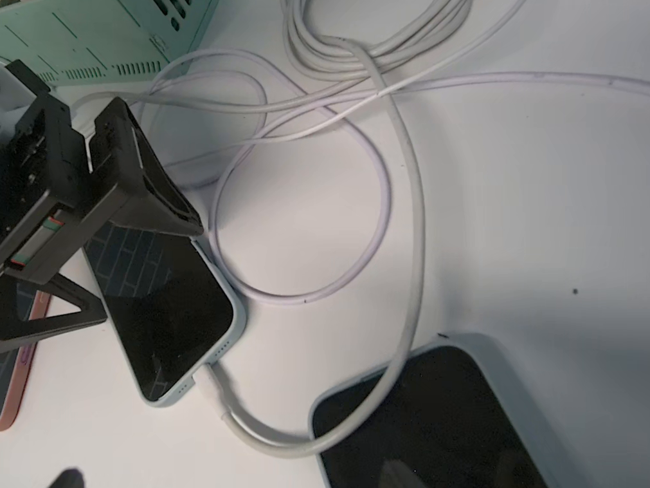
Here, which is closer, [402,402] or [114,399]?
[402,402]

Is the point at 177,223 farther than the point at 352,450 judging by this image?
Yes

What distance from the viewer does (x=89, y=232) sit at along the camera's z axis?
164 mm

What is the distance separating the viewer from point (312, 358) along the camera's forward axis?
0.684ft

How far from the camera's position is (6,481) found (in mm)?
234

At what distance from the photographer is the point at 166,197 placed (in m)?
0.199

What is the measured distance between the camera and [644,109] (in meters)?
0.210

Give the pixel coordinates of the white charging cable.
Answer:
(418,210)

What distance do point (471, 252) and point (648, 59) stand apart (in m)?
0.104

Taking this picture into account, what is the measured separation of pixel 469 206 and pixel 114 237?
0.699 feet

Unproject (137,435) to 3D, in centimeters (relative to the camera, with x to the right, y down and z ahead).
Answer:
(-10.2, 9.7, 22.0)

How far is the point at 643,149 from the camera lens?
20.4 centimetres

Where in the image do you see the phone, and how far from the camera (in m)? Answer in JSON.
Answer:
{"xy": [166, 317], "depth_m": 0.237}

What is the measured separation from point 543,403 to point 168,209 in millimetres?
164

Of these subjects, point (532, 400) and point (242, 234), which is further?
point (242, 234)

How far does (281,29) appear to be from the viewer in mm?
306

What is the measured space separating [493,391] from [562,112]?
12.0cm

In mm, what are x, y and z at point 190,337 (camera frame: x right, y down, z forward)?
(-75, 48, 228)

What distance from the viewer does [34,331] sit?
20.6cm

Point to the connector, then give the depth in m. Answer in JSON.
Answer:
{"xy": [209, 379], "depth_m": 0.217}
